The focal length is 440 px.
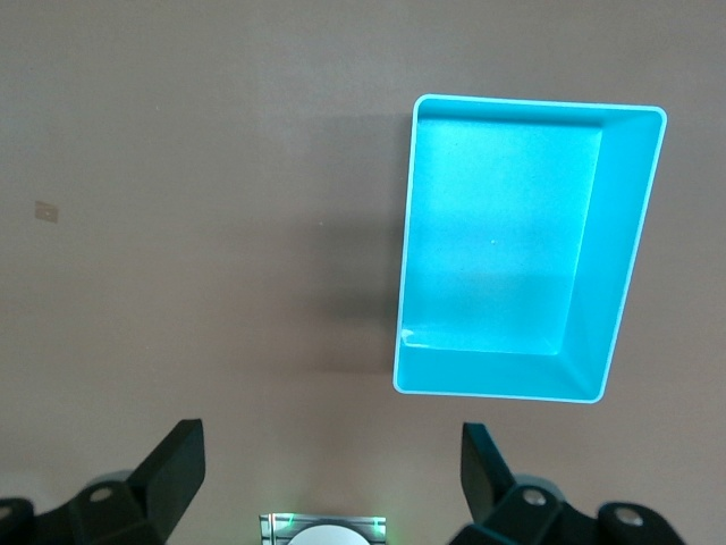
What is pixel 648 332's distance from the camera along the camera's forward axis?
57.6 centimetres

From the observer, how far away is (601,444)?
0.62m

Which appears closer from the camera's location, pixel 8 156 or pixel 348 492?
pixel 8 156

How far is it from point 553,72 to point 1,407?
87.0 cm

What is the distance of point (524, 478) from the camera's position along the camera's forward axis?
0.64 m

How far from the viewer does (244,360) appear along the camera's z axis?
605 millimetres

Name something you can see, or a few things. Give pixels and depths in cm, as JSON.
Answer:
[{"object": "bin", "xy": [619, 261], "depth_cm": 46.7}]

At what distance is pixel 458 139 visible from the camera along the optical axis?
1.692 feet

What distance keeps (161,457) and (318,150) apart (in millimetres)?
449

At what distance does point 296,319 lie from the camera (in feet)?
1.92

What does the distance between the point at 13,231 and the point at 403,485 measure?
0.64m

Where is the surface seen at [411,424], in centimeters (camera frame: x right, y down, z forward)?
(6.5, 21.3, 62.5)

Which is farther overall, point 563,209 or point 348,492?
point 348,492

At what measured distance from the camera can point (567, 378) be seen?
0.54m

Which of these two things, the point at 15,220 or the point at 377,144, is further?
the point at 15,220

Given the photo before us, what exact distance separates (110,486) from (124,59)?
541 millimetres

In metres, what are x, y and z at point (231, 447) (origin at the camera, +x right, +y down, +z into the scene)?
(-0.198, 0.257, 0.646)

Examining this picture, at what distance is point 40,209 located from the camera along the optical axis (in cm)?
55.5
